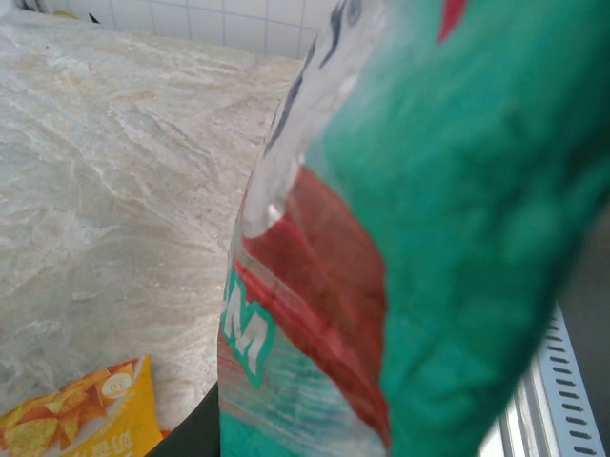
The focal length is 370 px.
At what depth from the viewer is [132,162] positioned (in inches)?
17.76

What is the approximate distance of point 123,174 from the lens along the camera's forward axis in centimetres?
43.8

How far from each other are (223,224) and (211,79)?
28.7 centimetres

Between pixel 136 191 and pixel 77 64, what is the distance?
296 mm

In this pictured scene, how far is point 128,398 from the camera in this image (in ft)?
0.883

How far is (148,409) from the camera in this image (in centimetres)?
26.7

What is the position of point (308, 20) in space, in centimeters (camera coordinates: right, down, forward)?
(0.8, -36.8, 65.1)

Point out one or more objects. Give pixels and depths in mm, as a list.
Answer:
- marble-patterned table [114, 171]: 439 mm

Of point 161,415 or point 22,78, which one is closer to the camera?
point 161,415

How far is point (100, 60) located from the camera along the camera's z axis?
1.890 ft

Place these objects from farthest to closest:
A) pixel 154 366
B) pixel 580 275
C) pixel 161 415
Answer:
pixel 580 275 → pixel 154 366 → pixel 161 415

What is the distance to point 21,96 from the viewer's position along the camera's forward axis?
504mm

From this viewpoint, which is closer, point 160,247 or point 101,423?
point 101,423

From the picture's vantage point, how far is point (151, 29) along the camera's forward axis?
70.7 cm

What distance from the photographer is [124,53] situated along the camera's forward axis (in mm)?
595

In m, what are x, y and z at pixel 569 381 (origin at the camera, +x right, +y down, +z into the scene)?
(0.248, 0.141, 0.344)

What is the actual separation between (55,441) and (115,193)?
0.833 ft

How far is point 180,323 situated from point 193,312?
0.015 meters
